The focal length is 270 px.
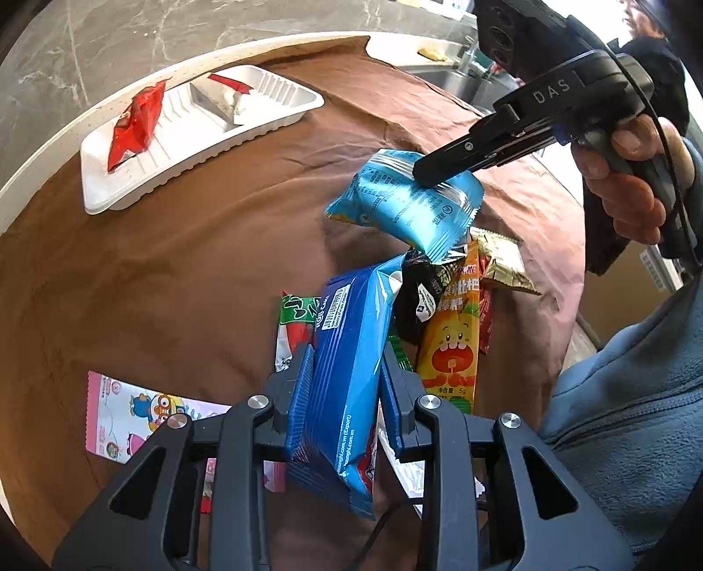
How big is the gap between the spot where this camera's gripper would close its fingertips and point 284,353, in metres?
0.038

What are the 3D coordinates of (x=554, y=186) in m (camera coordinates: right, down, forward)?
(0.361, -0.162, 0.339)

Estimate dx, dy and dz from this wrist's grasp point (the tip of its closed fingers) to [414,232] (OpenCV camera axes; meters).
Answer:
(0.040, -0.063, 0.019)

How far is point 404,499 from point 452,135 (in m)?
0.416

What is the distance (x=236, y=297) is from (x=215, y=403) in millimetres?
70

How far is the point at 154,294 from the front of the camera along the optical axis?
158 mm

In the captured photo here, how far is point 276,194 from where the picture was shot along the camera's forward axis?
216mm

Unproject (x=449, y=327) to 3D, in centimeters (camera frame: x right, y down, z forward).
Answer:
(6.8, 2.9, 16.4)

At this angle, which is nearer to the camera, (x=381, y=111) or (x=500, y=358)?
(x=500, y=358)

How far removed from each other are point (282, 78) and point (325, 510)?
443 mm

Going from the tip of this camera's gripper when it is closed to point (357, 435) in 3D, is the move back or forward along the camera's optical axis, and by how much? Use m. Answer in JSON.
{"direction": "back", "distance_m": 0.041}

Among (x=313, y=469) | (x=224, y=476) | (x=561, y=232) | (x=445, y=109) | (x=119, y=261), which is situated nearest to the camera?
(x=224, y=476)

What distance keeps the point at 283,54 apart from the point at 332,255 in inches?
15.91

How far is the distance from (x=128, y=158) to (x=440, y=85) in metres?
0.914

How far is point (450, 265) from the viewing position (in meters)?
0.176

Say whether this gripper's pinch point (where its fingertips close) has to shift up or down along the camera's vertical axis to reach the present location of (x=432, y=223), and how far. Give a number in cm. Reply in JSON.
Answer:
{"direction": "up", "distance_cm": 6.9}

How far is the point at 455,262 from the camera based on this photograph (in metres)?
0.181

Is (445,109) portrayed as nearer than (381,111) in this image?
No

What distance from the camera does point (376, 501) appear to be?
12.2 cm

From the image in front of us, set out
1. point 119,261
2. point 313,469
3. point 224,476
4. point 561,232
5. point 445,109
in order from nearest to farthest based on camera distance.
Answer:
point 224,476, point 313,469, point 119,261, point 561,232, point 445,109

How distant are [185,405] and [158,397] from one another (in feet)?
0.056

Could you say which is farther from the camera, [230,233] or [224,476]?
[230,233]

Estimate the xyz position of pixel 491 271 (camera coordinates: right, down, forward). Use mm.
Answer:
(108, -8, 178)

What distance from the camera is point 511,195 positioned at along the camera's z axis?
0.284 m

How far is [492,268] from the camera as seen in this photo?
0.591 ft

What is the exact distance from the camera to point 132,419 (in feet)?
0.328

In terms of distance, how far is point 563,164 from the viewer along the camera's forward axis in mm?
429
